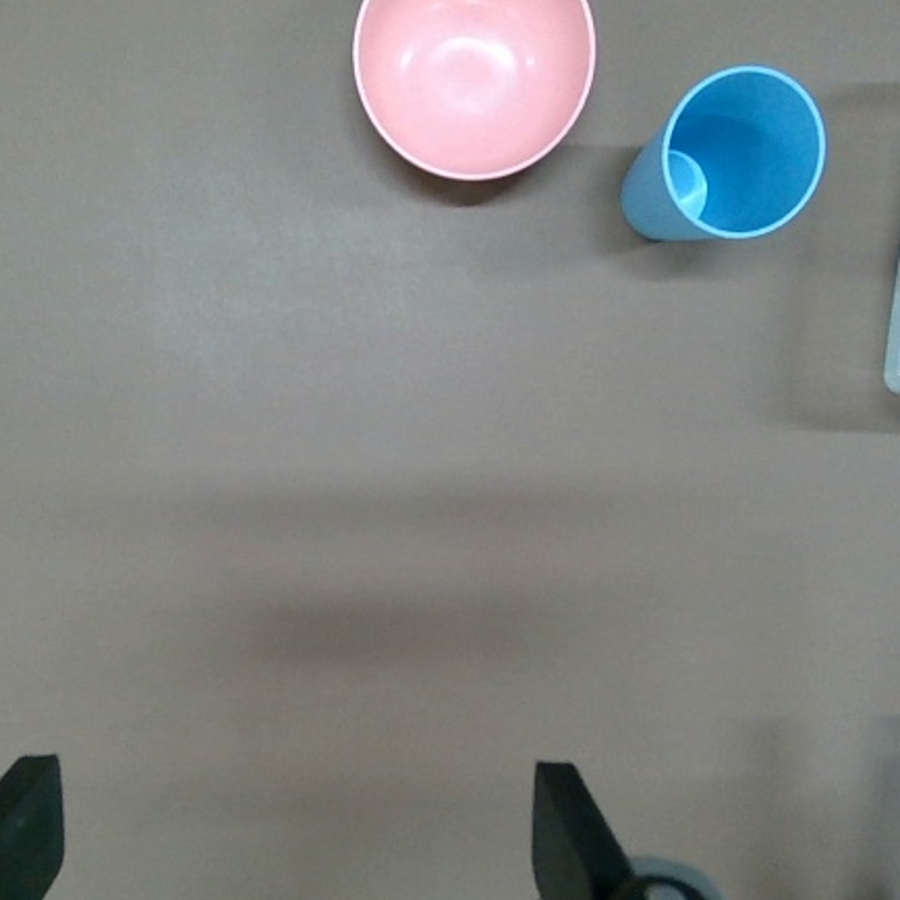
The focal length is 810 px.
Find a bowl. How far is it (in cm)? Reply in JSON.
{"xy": [473, 73], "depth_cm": 48.5}
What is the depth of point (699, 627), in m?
0.55
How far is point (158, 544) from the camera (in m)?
0.54
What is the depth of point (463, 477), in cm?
53.7
